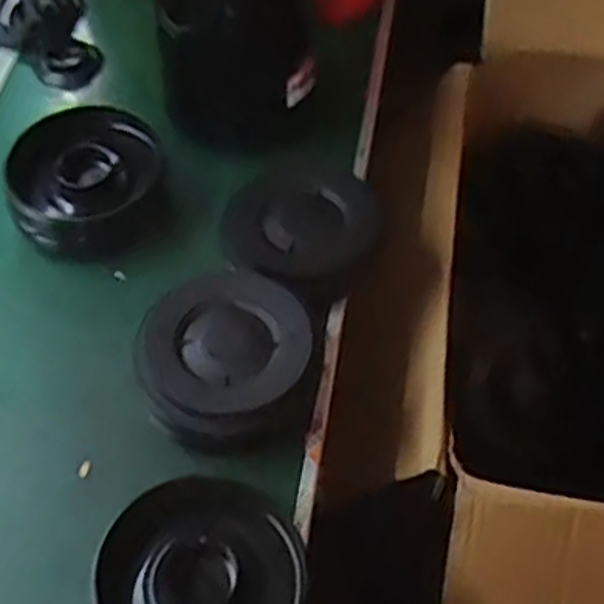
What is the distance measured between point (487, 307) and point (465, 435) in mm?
155

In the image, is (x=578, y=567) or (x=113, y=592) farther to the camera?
(x=578, y=567)

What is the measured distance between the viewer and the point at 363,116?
775 mm

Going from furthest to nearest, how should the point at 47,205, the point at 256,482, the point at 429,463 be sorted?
the point at 47,205
the point at 429,463
the point at 256,482

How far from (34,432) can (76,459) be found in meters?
0.038

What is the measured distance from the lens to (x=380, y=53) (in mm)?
820

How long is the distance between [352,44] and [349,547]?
0.443m

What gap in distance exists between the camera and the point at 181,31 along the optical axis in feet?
2.224

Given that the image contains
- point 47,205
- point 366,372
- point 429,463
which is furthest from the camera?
point 366,372

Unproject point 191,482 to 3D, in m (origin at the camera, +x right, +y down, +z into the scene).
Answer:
(-0.067, 0.110, 0.521)

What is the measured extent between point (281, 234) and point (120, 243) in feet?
0.399

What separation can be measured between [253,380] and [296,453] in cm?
5.3

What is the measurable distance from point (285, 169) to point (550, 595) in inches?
14.14

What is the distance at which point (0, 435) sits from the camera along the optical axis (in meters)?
0.573

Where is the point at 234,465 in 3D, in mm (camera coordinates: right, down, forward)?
(-42, 103, 541)

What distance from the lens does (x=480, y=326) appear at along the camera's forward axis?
0.819 m

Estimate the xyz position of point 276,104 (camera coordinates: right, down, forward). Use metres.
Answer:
(-0.021, -0.154, 0.685)

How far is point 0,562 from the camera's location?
52.2 cm

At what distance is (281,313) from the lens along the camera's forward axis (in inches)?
22.61

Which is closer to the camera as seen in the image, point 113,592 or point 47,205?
point 113,592

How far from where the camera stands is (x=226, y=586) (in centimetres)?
50.4

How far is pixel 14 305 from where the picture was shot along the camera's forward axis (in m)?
0.629

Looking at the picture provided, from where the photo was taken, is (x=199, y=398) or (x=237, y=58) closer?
(x=199, y=398)
